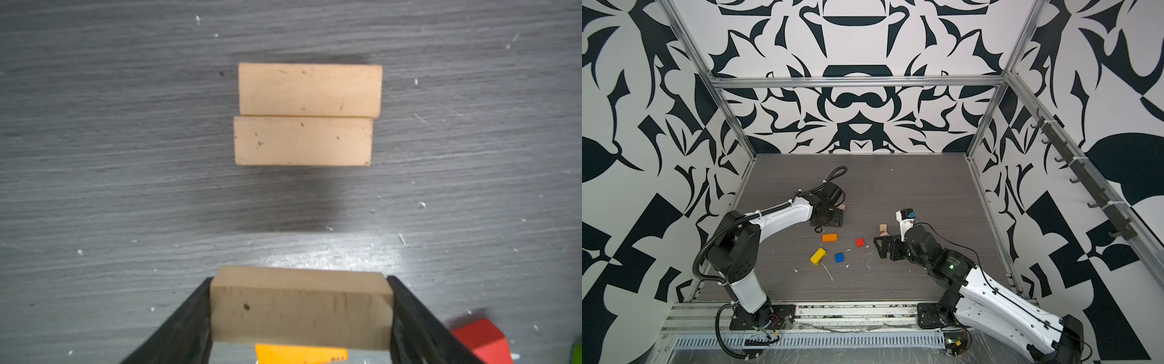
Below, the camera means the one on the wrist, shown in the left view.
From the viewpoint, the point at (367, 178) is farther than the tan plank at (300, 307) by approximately 5.1 centimeters.
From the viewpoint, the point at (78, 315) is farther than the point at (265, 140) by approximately 2.9 centimeters.
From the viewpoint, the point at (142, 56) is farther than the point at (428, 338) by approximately 5.4 centimeters.
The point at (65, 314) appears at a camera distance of 13.8 centimeters.
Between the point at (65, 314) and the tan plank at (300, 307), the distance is 17.4 centimeters.
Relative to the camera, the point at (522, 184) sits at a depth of 13.0 centimeters.
